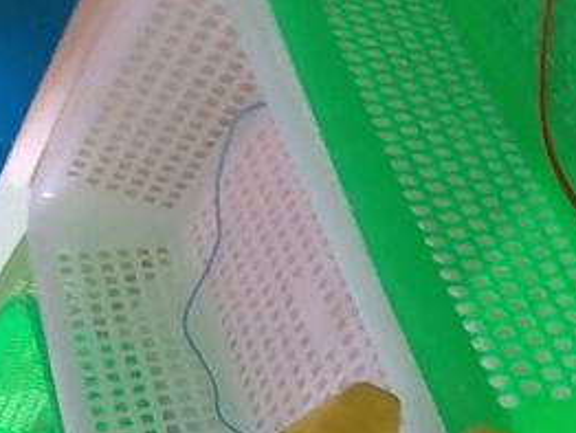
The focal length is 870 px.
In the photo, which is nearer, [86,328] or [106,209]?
[86,328]

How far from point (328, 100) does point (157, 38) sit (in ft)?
0.609

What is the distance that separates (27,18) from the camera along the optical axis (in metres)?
0.494

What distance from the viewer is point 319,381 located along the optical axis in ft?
1.579

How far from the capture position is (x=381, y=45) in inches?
15.05

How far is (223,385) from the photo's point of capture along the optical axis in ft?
1.792

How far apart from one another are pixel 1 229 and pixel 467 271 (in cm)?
41.0

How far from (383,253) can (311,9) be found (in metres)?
0.124

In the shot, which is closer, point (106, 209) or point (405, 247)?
point (405, 247)

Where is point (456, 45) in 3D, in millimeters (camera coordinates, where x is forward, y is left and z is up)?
(404, -77, 79)

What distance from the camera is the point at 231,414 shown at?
21.10 inches

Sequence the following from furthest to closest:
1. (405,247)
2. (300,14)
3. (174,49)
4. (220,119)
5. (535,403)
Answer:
1. (220,119)
2. (174,49)
3. (300,14)
4. (405,247)
5. (535,403)

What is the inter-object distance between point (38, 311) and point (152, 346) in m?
0.098

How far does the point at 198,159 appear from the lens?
1.904 ft

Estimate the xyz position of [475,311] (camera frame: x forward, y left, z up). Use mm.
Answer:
(308, -67, -34)

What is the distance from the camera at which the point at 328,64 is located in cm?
36.3

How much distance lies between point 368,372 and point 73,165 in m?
0.246

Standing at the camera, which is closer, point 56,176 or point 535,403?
point 535,403

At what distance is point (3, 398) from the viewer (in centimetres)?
70.9

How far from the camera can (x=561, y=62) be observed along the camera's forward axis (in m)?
0.377

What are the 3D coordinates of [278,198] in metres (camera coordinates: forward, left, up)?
(0.527, 0.006, 0.010)

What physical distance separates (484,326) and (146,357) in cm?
29.2

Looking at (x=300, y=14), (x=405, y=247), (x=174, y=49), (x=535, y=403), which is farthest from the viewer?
(x=174, y=49)
